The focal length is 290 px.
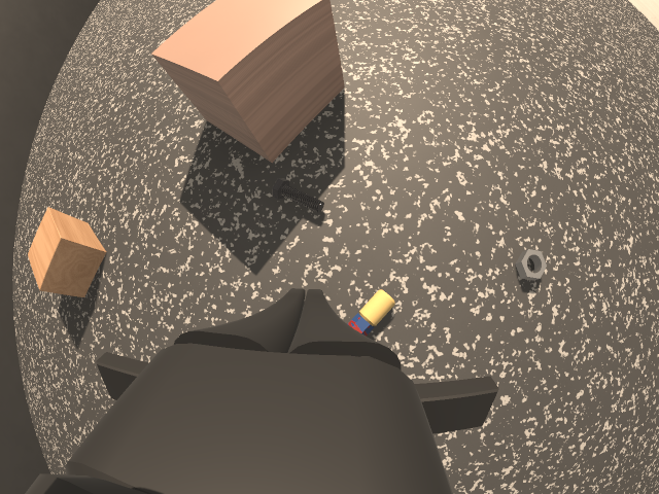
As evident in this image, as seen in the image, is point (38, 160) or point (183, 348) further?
point (38, 160)

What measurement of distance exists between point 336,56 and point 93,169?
0.206 meters

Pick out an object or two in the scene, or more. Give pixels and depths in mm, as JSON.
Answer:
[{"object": "bolt", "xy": [296, 196], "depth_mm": 131}, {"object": "nut", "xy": [536, 262], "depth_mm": 112}, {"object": "cube", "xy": [257, 67], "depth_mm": 94}, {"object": "block", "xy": [65, 254], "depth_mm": 121}]

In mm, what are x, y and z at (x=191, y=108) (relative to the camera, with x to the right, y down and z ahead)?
(-95, -95, 167)

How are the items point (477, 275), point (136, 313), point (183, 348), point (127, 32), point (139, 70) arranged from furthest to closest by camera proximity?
point (127, 32), point (139, 70), point (136, 313), point (477, 275), point (183, 348)

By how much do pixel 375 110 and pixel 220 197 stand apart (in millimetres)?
96

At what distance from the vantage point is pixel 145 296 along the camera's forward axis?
140 millimetres

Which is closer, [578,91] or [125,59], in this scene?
[578,91]

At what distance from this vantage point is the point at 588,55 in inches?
5.36

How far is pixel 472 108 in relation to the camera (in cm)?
13.7

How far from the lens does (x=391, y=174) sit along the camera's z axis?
13.5 cm

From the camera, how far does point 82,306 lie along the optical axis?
14.7 cm

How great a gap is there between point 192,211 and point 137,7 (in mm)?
420

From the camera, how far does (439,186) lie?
0.426 feet

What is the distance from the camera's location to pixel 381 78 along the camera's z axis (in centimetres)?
15.0

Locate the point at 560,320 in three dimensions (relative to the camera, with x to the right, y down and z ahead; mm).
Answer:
(112, 36, 106)

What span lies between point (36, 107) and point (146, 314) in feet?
2.253

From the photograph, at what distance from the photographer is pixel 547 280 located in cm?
11.1
